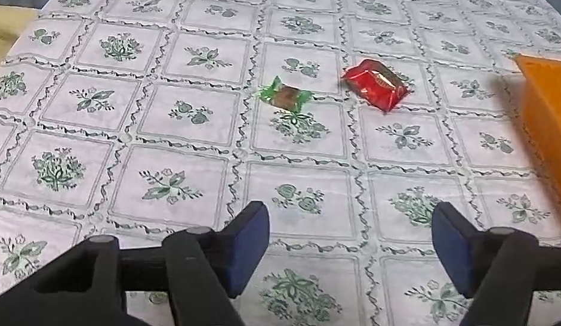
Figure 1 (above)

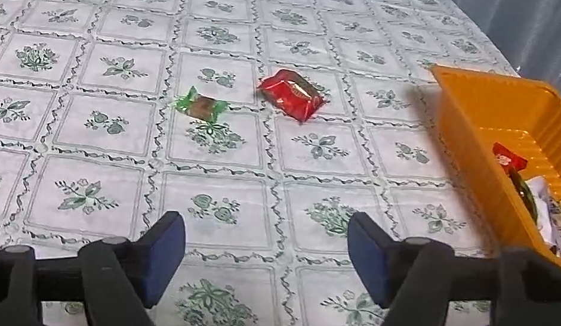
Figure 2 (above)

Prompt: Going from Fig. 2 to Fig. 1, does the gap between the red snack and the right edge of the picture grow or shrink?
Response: shrink

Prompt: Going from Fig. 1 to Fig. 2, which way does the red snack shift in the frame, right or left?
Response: left

